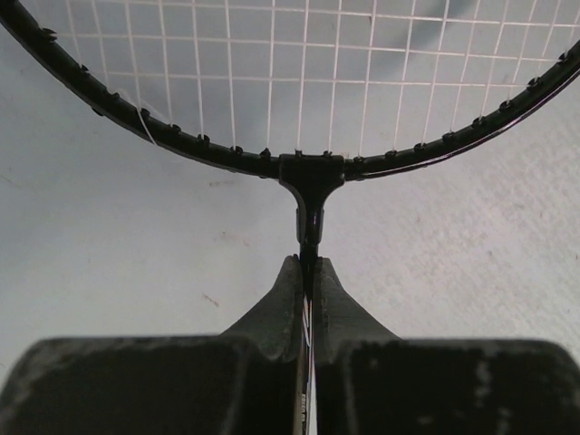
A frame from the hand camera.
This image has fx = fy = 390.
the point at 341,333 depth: 7.9 centimeters
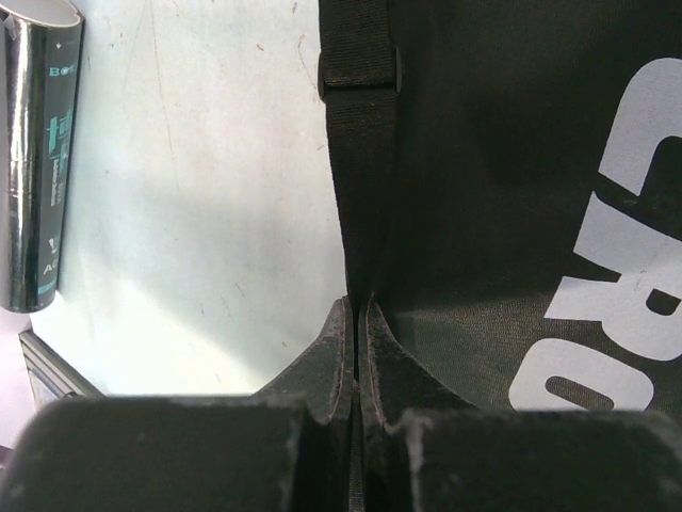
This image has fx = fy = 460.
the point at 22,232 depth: 53.6 centimeters
